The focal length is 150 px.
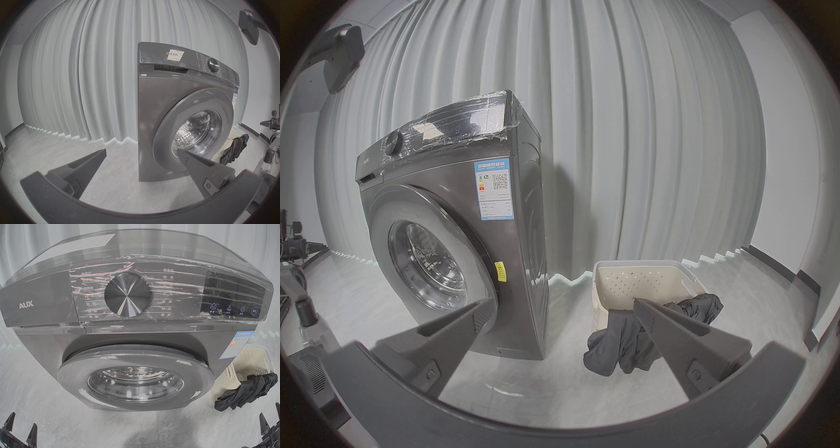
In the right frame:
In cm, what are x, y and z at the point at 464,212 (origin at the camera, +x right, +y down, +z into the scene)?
(-18.9, -2.3, 27.0)

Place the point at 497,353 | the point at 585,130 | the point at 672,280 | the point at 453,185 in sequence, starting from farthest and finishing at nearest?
1. the point at 585,130
2. the point at 672,280
3. the point at 497,353
4. the point at 453,185

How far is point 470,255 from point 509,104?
27.6 cm

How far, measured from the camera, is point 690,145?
71.0 centimetres

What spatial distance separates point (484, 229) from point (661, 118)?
3.489 ft

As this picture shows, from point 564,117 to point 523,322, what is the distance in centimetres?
87.9

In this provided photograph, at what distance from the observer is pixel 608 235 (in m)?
0.877

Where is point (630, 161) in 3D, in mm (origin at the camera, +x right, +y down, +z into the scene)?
(400, -361, 781)

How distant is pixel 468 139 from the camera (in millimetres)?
217

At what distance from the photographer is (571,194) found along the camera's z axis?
776 mm

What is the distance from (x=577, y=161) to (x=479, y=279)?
656 millimetres

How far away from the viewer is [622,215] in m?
0.855

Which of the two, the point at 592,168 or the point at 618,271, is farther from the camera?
the point at 592,168

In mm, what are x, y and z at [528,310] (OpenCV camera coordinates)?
(-82, 225, 358)

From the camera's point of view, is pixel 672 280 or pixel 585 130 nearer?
pixel 672 280

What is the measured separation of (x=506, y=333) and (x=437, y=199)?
0.426 m

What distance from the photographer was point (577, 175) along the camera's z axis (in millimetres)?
745

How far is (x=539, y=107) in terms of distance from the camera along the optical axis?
0.639 meters

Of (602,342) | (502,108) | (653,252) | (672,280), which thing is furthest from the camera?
(653,252)

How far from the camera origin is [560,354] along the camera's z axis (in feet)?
1.670

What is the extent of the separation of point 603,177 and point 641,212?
12.00 inches

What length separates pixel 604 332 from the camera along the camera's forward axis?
0.347m
